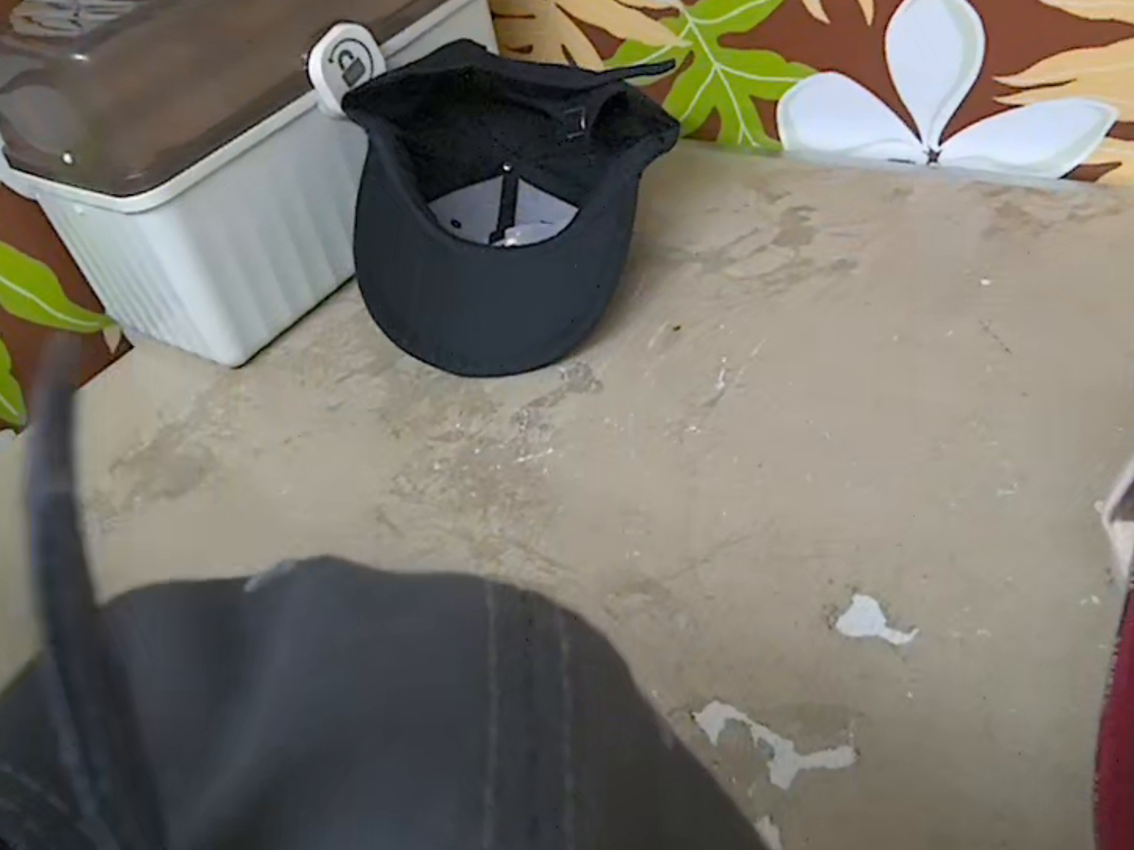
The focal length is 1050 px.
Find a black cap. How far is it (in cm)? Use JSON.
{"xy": [511, 146], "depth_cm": 74.8}
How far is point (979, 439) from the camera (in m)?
0.49
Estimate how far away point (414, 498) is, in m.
0.56
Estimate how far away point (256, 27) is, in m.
0.66
